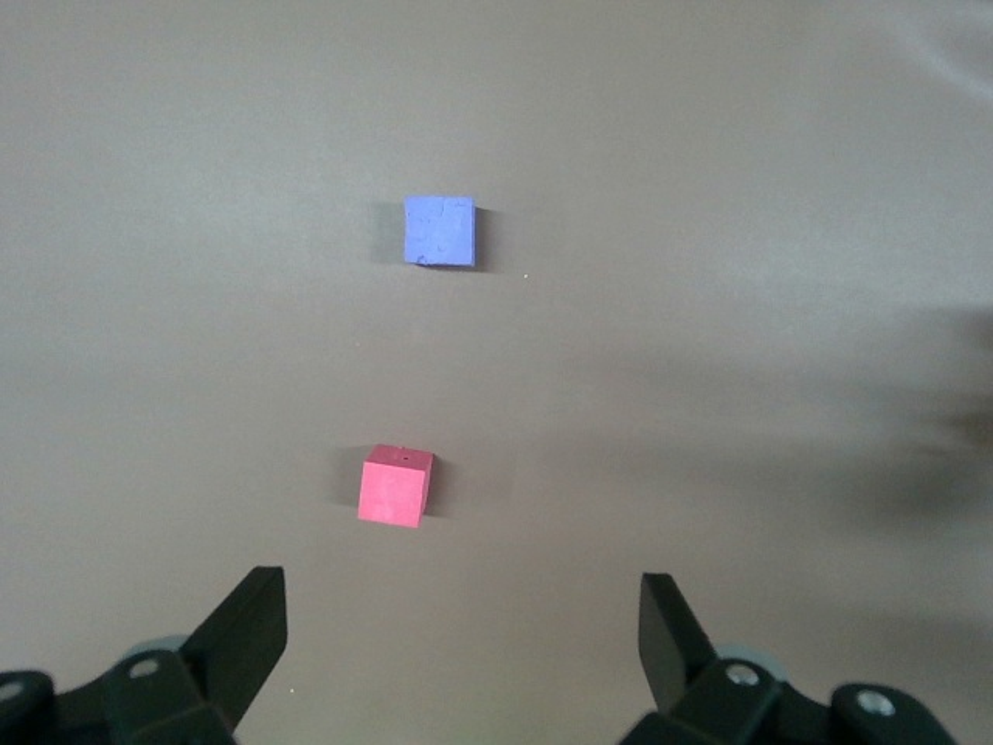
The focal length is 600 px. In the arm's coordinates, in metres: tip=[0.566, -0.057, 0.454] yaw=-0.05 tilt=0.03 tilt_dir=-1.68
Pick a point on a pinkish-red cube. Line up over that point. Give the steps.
Pinkish-red cube: at (396, 486)
Spot straight below the gripper: (492, 385)
Offset right in the picture ~ -0.094 m
Offset up in the picture ~ -0.089 m
Picture right, in the arm's axes = (cos(yaw), sin(yaw)) = (cos(-0.05), sin(-0.05)) = (0.999, -0.050)
Picture up, in the arm's axes = (-sin(yaw), cos(yaw)) = (0.050, 0.999)
Move = offset right * picture right + offset up * picture up = -0.094 * (0.999, -0.050) + (-0.089) * (0.050, 0.999) = (-0.098, -0.084) m
New position = tip + move = (0.566, -0.057) + (-0.098, -0.084) = (0.468, -0.141) m
Distance to move = sqrt((-0.098)**2 + (-0.084)**2) = 0.129 m
Lined up to begin with (within 0.02 m)? 0.129 >= 0.02, so no
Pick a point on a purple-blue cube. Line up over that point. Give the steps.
Purple-blue cube: at (442, 232)
Spot straight below the gripper: (492, 385)
Offset right in the picture ~ -0.040 m
Offset up in the picture ~ 0.148 m
Picture right, in the arm's axes = (cos(yaw), sin(yaw)) = (cos(-0.05), sin(-0.05)) = (0.999, -0.050)
Picture up, in the arm's axes = (-sin(yaw), cos(yaw)) = (0.050, 0.999)
Move = offset right * picture right + offset up * picture up = -0.040 * (0.999, -0.050) + 0.148 * (0.050, 0.999) = (-0.033, 0.150) m
New position = tip + move = (0.566, -0.057) + (-0.033, 0.150) = (0.533, 0.093) m
Distance to move = sqrt((-0.033)**2 + 0.150**2) = 0.154 m
Lined up to begin with (within 0.02 m)? 0.154 >= 0.02, so no
